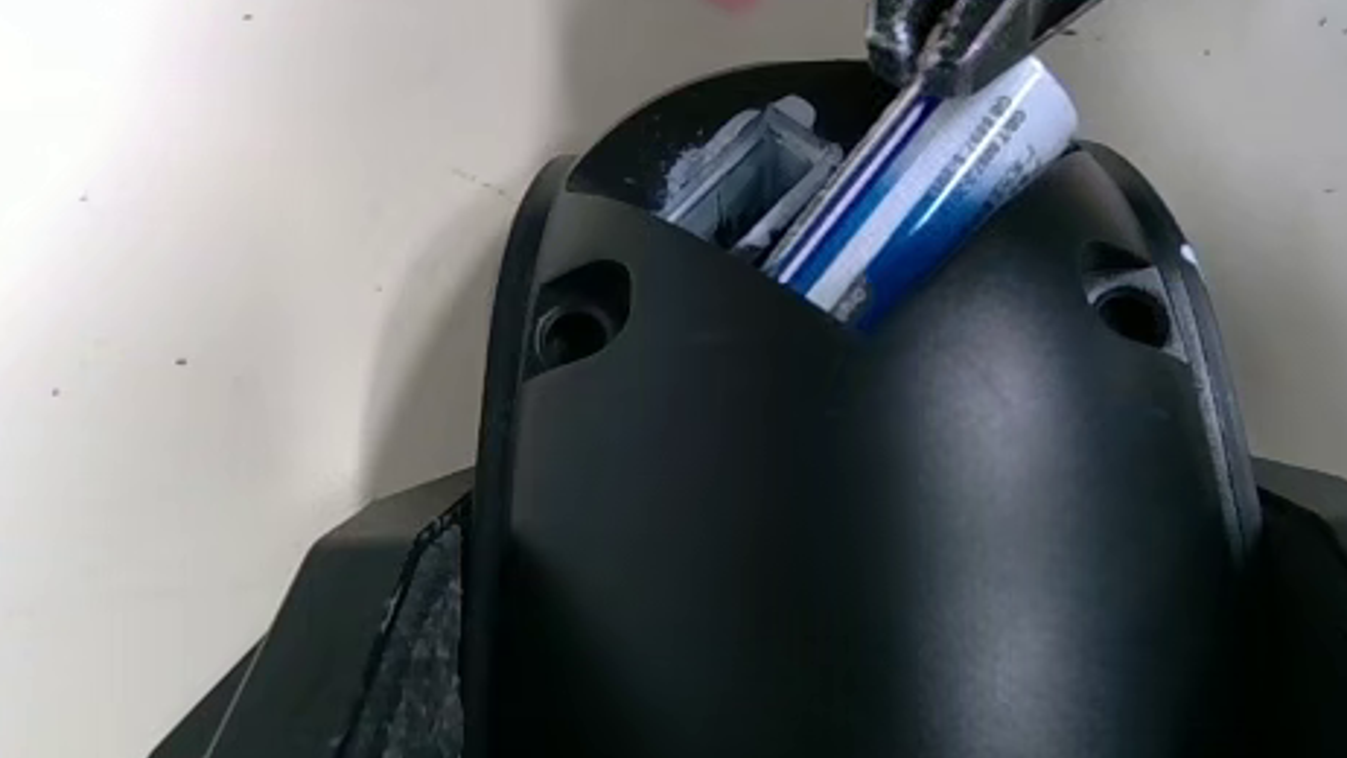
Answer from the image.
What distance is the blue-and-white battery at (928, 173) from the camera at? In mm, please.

Looks like 84 mm.

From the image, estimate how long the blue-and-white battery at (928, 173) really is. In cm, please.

I'd say 2.5 cm.

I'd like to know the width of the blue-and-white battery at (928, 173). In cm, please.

I'd say 1.1 cm.

